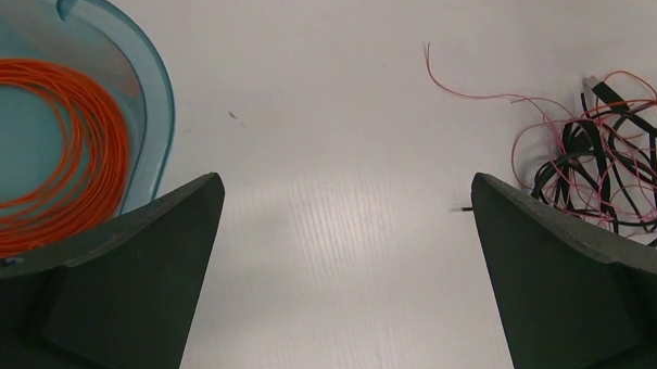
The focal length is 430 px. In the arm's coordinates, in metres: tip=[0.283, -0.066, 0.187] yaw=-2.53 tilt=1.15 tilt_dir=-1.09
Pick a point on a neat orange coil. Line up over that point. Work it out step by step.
Neat orange coil: at (76, 199)
Going straight down, the gripper lands at: (278, 213)
Gap right in the picture ≈ -0.132 m
Gap up in the picture ≈ 0.006 m
Picture right, in the arm's axes = (cos(yaw), sin(yaw)) = (cos(-2.53), sin(-2.53)) = (-0.819, -0.574)
Picture up, in the arm's axes = (-sin(yaw), cos(yaw)) = (0.574, -0.819)
Move = gap right * picture right + gap up * picture up = -0.132 * (-0.819, -0.574) + 0.006 * (0.574, -0.819) = (0.112, 0.071) m
Goal = tip + move = (0.283, -0.066) + (0.112, 0.071) = (0.395, 0.005) m
Distance to move = sqrt(0.112^2 + 0.071^2) = 0.133 m
Already lined up (within 0.02 m)? 0.133 >= 0.02, so no
